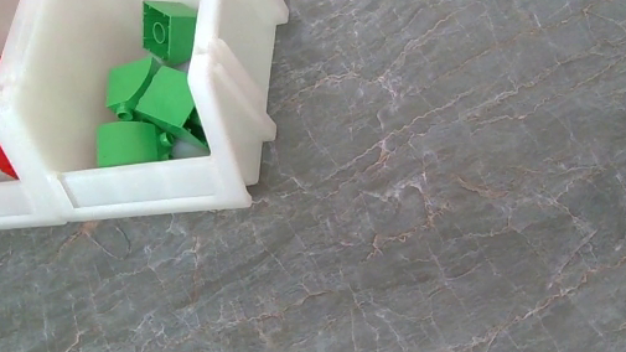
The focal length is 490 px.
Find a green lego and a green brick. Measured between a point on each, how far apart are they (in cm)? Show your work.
Green lego: at (130, 78), depth ≈ 29.2 cm
Green brick: at (125, 143), depth ≈ 28.2 cm
Offset across the image ≈ 4.2 cm
Depth offset = 29.2 - 28.2 = 1.0 cm
Total distance = √(offset across the image² + depth offset²) = √(4.2² + 1.0²) = 4.3 cm
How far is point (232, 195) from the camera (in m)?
0.25
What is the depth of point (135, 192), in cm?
25.8
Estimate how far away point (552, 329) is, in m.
0.22
